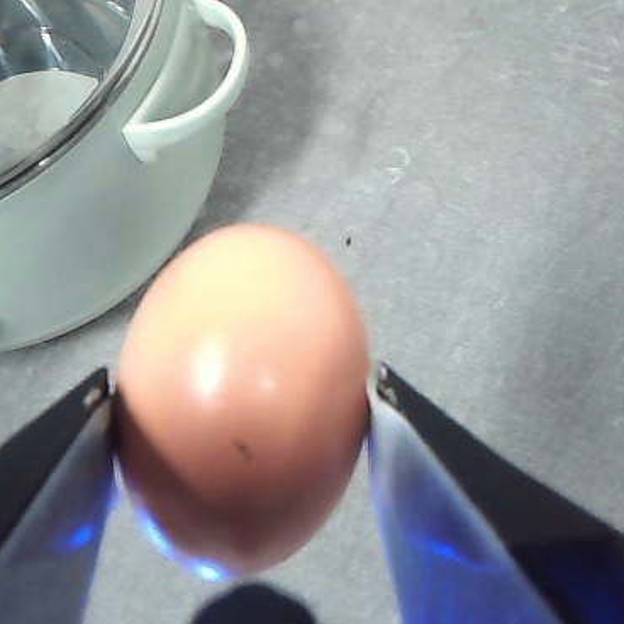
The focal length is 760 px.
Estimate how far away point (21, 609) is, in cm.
8.7
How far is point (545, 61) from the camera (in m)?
0.42
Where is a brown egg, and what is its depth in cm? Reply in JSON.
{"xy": [241, 421], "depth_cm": 10.6}
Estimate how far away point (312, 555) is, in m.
0.33
